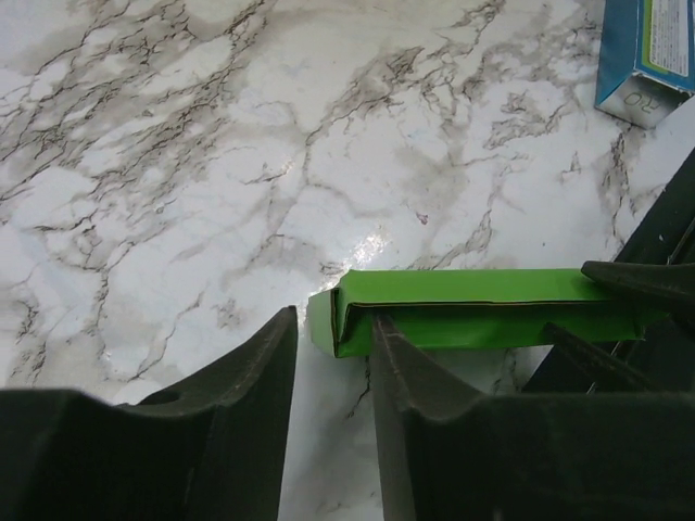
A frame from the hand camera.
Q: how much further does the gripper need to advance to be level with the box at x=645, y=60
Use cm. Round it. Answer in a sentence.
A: The approach-axis offset between the TCP and the box at x=645, y=60 is 23 cm.
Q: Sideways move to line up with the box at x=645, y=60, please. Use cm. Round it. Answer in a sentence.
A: Lining my fingers up with the box at x=645, y=60 takes a sideways move of 22 cm right.
